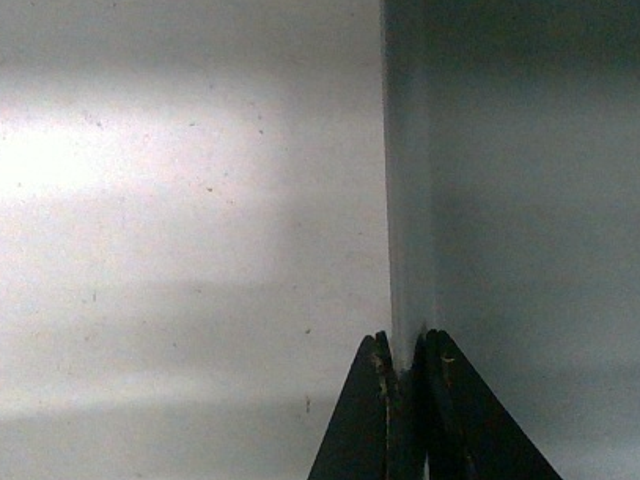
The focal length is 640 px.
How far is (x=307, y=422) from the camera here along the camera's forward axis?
108mm

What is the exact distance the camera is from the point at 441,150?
110 millimetres

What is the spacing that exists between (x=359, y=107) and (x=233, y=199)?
1.08 inches

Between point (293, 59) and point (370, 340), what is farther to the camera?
point (293, 59)

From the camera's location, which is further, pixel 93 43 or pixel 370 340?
pixel 93 43

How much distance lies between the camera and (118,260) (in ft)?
0.360

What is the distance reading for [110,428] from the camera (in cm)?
10.7

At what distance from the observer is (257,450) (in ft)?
0.353

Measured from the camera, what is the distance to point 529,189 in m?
0.107

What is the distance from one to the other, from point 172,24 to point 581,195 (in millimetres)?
79

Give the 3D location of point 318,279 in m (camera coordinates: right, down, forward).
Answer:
(0.000, 0.007, 0.108)

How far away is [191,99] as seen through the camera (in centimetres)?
11.3

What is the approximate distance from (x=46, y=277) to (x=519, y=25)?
0.094m

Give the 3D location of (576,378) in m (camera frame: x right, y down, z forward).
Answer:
(0.043, 0.023, 0.105)

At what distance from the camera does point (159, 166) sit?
11.2 cm

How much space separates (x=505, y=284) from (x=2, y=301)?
0.085 m

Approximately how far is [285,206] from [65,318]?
0.042m

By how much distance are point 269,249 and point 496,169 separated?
0.042 metres

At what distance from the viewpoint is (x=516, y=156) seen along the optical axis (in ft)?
0.355

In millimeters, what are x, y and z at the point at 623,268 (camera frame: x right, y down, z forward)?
(52, 5, 106)
